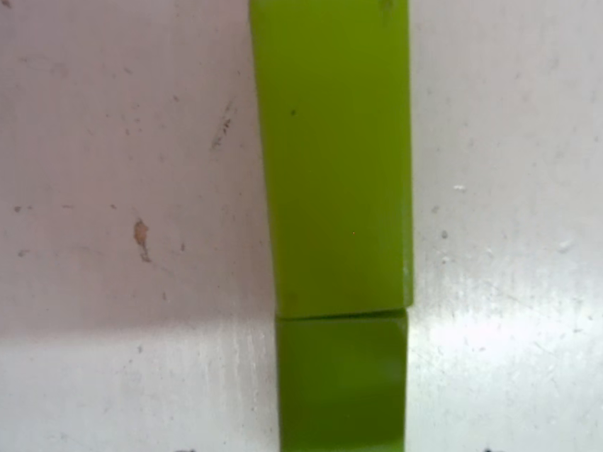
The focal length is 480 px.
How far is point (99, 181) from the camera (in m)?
0.121
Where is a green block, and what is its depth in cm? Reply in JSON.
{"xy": [329, 39], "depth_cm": 8.8}
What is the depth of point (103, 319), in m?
0.130
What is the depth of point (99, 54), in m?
0.114
